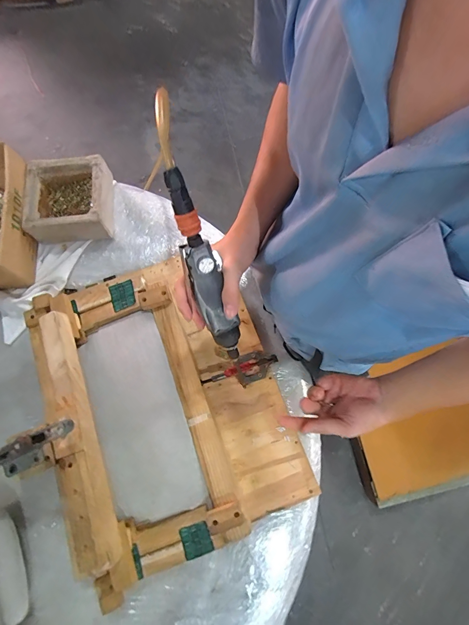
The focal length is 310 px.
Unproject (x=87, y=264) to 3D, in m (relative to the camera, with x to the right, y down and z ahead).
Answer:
(-0.330, -0.108, 0.706)

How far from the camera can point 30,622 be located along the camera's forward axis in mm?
548

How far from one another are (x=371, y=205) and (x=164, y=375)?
0.471 meters

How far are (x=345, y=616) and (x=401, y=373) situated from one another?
128.8cm

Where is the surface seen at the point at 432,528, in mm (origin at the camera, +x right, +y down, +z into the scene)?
(821, 893, 1299)

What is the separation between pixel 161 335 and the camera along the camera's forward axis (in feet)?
1.995

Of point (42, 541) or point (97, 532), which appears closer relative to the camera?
point (97, 532)

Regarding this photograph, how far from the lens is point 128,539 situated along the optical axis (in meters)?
0.514

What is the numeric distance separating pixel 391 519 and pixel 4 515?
1359 millimetres

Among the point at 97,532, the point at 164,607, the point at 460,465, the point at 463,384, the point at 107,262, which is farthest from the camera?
the point at 460,465

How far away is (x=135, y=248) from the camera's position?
2.344 ft

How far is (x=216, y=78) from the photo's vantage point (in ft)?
5.851

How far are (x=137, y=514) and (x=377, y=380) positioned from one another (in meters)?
0.446

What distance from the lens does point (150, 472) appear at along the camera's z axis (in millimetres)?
529

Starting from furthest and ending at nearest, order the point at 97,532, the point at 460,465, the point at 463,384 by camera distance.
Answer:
1. the point at 460,465
2. the point at 97,532
3. the point at 463,384

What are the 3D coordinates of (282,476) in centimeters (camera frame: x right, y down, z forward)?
(8.9, 30.4, 58.2)

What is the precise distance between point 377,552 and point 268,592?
97.5cm

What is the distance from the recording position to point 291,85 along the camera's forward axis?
25.5 centimetres

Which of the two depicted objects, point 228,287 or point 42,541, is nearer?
point 228,287

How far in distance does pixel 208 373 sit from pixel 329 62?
1.712ft

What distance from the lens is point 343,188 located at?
231mm

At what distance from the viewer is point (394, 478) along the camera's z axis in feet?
3.849
